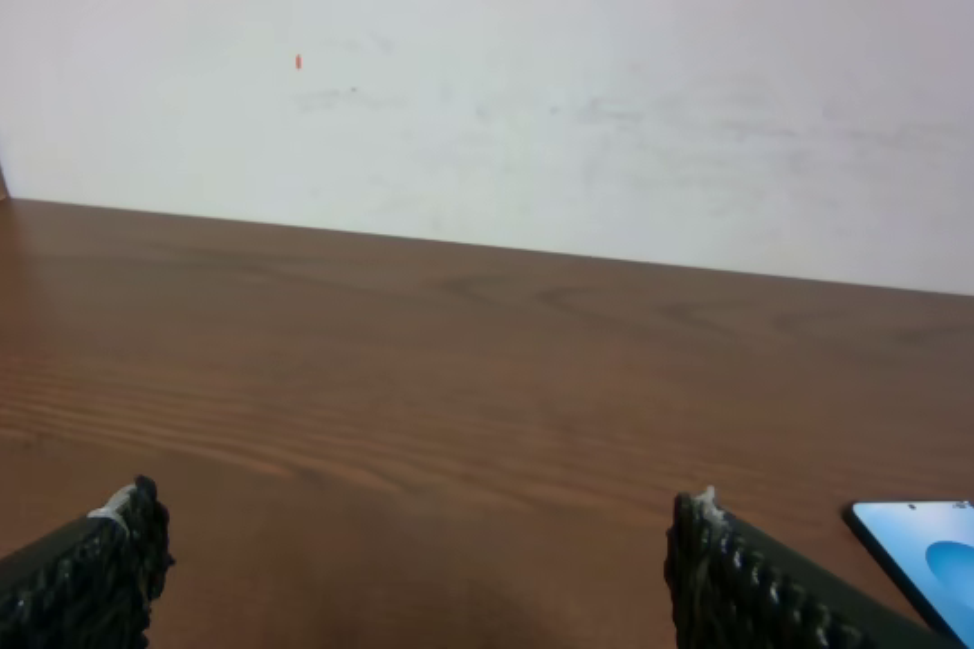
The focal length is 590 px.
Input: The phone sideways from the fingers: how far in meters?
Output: right 0.264
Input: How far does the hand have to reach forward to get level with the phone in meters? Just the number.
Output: 0.152
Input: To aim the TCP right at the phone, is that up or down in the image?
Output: down
